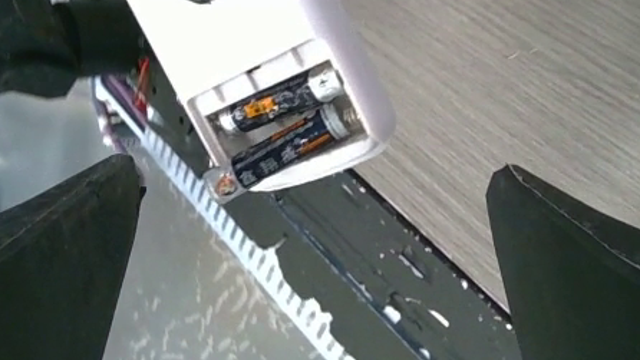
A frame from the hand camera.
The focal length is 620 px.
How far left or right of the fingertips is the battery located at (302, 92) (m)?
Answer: 0.003 m to the left
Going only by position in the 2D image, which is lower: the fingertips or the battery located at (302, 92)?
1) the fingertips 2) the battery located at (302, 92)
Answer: 1
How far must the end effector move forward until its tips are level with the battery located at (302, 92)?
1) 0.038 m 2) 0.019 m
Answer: 2
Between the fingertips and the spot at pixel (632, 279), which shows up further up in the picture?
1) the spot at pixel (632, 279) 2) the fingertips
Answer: 2
